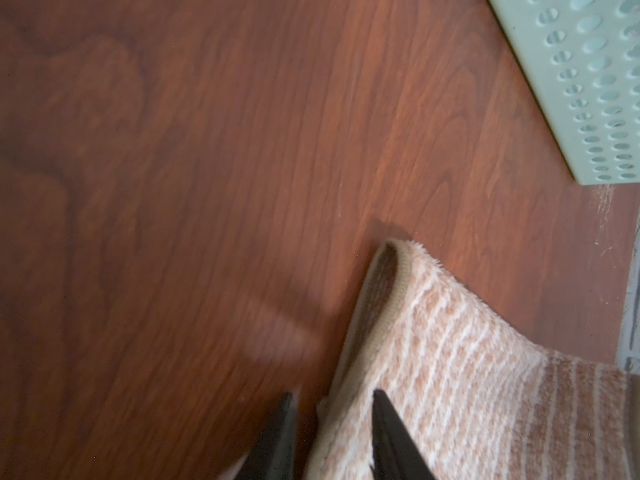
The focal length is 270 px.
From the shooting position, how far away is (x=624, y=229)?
394mm

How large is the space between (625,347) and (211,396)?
72.2 cm

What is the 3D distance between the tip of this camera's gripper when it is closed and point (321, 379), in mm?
11

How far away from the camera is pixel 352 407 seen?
0.333 ft

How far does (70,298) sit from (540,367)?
0.271 m

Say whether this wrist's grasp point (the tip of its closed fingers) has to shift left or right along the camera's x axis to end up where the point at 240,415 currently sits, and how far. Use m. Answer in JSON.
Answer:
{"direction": "left", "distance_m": 0.032}

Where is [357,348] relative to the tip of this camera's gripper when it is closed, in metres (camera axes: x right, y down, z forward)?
(0.009, -0.011, 0.012)

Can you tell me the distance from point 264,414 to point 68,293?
0.065m

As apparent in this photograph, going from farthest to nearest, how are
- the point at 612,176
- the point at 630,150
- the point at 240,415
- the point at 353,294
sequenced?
the point at 612,176, the point at 630,150, the point at 353,294, the point at 240,415

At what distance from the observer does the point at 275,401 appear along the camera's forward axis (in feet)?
0.308

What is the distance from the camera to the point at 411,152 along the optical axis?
12.4 cm

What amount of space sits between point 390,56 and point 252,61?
0.206ft

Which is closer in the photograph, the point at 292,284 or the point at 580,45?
the point at 292,284

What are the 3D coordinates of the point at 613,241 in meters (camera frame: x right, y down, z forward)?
(0.420, 0.002, 0.357)

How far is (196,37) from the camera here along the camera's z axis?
0.251 feet

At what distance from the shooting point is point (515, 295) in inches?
7.54

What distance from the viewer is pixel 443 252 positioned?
5.56 inches

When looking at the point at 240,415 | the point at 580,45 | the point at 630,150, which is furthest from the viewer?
the point at 630,150

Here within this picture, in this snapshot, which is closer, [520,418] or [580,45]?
[580,45]

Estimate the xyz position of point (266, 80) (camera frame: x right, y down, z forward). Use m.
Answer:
(-0.017, -0.047, 0.087)

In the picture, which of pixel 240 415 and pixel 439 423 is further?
pixel 439 423

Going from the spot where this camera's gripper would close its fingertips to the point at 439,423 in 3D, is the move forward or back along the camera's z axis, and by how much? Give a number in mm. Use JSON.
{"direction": "forward", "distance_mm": 32}

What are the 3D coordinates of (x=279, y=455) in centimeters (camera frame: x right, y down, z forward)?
(-1.0, 4.9, 6.5)

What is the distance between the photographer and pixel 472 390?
0.143m

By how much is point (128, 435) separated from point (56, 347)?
0.091 feet

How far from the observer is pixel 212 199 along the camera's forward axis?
0.264 feet

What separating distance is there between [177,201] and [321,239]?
0.155 ft
